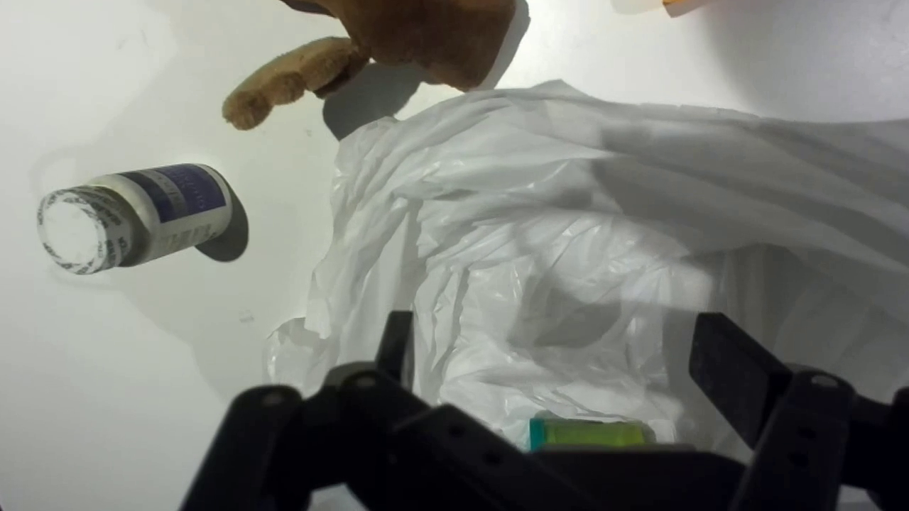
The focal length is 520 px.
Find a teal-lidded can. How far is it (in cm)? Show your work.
Pixel: (590, 432)
Edges: (530, 434), (650, 430)
Size in the image = sqrt((650 - 530)^2 + (434 - 430)^2) = 120 px
Actual size ≈ 6.2 cm
Distance from the camera = focal length * actual size / size in the image = 520 * 6.2 / 120 = 26.9 cm
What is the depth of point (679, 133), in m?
0.223
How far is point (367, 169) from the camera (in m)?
0.232
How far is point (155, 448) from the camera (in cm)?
38.8
